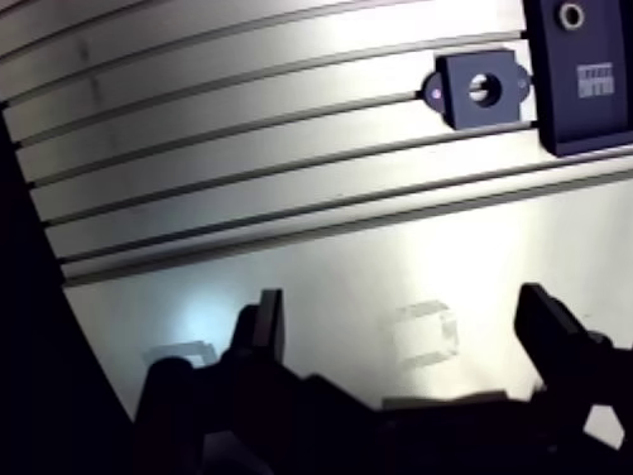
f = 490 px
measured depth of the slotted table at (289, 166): 19.7 in.
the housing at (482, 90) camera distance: 18.3 in.
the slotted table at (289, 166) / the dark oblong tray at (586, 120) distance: 13.3 in.
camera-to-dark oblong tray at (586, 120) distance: 18.7 in.
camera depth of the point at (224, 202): 20.0 in.
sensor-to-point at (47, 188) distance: 19.4 in.
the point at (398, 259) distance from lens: 21.1 in.
